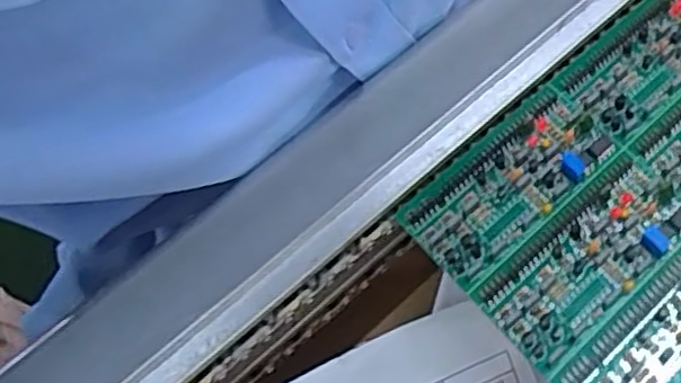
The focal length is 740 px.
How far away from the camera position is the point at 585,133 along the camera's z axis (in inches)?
10.96

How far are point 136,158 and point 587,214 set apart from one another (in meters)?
0.158

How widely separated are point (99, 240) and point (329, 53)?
6.00 inches

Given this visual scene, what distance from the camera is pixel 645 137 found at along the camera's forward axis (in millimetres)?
273

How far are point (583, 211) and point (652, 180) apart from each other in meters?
0.029

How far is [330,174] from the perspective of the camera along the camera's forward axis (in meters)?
0.285

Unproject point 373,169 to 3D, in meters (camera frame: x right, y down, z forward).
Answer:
(0.014, -0.009, 0.283)

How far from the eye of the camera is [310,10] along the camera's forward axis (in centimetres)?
26.0

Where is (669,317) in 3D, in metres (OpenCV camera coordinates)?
(0.114, 0.044, 0.246)

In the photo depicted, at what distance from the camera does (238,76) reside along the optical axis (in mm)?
265

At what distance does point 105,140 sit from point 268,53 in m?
0.059

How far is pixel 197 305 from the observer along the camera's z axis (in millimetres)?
278

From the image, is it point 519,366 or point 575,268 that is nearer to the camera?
point 575,268

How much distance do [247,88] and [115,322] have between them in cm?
9.1

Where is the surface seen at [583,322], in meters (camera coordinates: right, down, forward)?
(0.085, 0.046, 0.253)

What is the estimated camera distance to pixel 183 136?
0.265 m

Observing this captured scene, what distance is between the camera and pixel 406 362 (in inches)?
12.57

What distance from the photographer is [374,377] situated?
1.038ft
